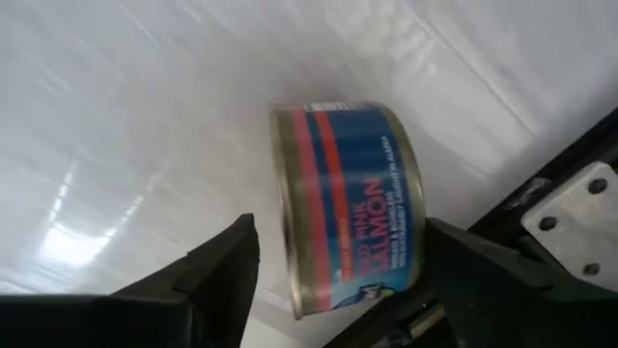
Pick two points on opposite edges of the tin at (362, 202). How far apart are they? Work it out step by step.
Actual size ≈ 4.3 cm
Edges: (282, 213), (421, 195)
Apparent size = sqrt((421 - 282)^2 + (213 - 195)^2) = 140 px
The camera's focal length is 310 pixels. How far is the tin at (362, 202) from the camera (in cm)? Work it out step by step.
Depth = focal length * actual size / apparent size = 310 * 4.3 / 140 = 9.5 cm
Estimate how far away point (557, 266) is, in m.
0.186
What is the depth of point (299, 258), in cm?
9.0
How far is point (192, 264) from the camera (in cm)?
7.1
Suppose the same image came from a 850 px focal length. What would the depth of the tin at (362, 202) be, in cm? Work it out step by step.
Depth = focal length * actual size / apparent size = 850 * 4.3 / 140 = 26.1 cm
